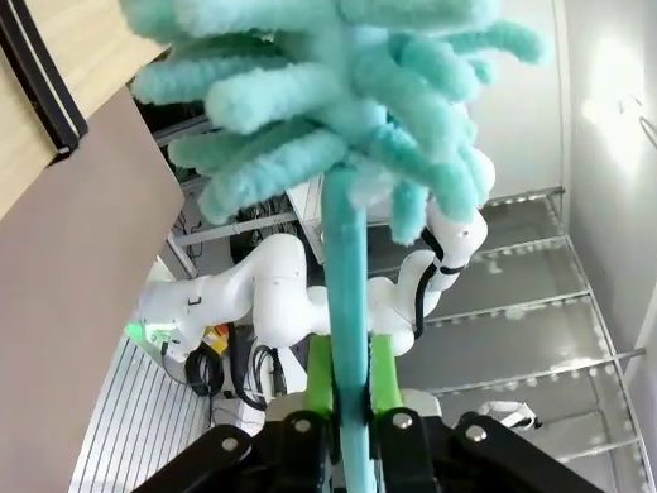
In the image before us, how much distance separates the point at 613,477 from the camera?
214.8 cm

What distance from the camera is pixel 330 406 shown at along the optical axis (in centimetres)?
12.1

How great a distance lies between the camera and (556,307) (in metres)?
3.039

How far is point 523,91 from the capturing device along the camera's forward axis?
10.756ft

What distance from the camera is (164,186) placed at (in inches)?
37.77

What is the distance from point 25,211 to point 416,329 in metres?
0.872

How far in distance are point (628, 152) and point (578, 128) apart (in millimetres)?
960

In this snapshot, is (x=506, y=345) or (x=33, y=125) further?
(x=506, y=345)

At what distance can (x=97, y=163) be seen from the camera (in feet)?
2.482

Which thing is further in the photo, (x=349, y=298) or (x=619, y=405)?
(x=619, y=405)

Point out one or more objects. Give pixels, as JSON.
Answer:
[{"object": "duster", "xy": [340, 56]}]

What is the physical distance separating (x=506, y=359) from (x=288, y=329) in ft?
8.108

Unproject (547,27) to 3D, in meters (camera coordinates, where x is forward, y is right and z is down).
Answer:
(2.880, 1.611, -1.647)

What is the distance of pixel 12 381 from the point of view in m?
0.501

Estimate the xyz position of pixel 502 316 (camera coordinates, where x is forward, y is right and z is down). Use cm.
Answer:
(315.9, 126.4, 51.2)

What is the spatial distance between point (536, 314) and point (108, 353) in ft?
9.951

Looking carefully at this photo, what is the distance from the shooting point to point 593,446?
90.61 inches

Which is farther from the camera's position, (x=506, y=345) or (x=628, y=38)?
(x=506, y=345)
